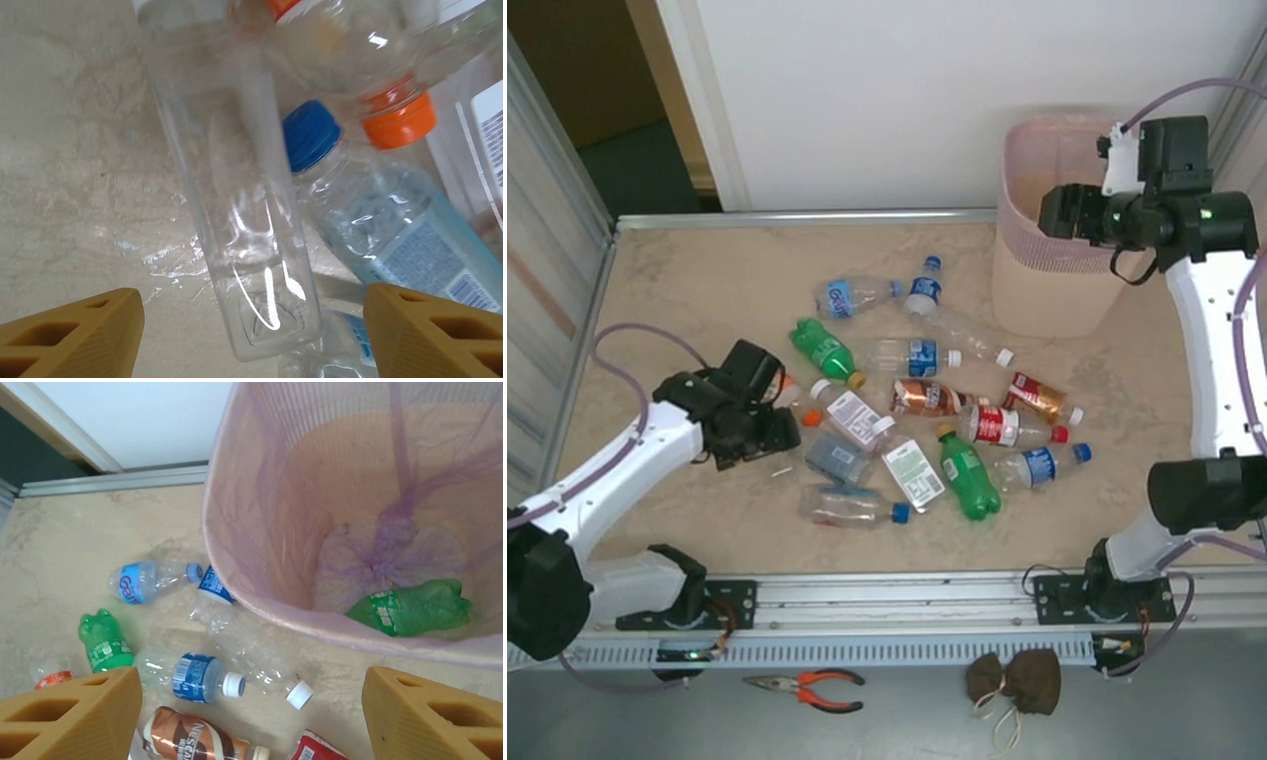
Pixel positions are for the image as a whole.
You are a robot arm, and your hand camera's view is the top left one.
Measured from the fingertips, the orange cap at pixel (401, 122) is 0.098 m away.
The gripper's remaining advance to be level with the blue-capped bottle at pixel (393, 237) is 0.042 m.
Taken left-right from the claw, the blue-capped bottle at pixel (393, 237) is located 0.063 m to the right.
